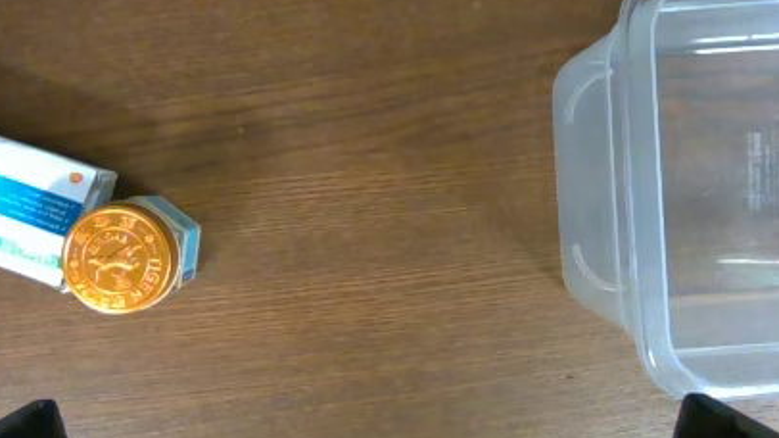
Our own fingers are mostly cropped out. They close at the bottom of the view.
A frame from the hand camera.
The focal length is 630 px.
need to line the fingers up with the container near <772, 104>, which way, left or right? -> Going by the photo, right.
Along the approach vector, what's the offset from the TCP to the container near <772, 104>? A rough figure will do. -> About 8 inches along the axis.
